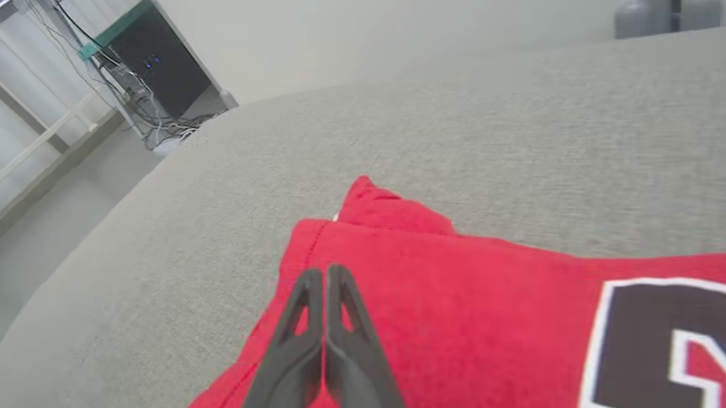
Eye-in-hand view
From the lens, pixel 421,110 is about 34 cm away.
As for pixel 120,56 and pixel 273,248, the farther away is pixel 120,56.
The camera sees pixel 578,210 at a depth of 20 cm.
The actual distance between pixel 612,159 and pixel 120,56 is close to 189 cm.
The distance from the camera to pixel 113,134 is 243 cm.
